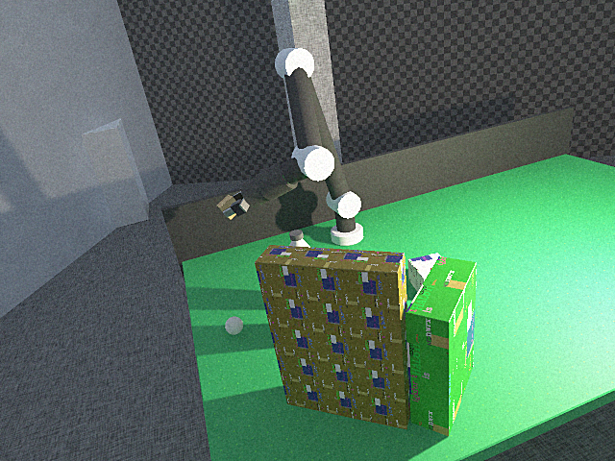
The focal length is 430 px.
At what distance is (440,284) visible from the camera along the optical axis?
0.640 meters

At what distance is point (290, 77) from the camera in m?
1.002

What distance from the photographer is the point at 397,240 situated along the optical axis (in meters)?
1.233

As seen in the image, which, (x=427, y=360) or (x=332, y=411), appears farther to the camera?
(x=332, y=411)

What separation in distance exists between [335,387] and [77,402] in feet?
5.469

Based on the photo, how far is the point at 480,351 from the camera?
809mm

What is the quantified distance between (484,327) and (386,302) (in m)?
0.394

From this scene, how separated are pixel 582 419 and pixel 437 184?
3.096 feet

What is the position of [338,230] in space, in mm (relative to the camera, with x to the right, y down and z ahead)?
(92, -1, 1257)

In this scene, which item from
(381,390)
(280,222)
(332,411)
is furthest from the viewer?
(280,222)

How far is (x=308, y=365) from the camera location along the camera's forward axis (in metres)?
0.695

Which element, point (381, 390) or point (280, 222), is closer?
point (381, 390)

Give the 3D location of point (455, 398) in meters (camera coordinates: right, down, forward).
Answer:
(0.233, 0.263, 0.673)

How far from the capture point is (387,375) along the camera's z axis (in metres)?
0.643

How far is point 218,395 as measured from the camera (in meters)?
0.807

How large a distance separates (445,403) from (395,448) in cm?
10.7

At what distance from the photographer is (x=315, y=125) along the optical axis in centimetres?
97.6

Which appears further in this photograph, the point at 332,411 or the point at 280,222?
the point at 280,222

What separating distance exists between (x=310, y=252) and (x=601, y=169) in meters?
1.325

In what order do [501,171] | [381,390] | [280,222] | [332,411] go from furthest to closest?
[501,171] > [280,222] > [332,411] > [381,390]

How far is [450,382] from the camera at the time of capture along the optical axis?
61.9cm

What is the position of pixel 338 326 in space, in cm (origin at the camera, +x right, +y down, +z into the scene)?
(4.6, 14.1, 63.2)

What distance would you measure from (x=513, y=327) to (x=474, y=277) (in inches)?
10.19
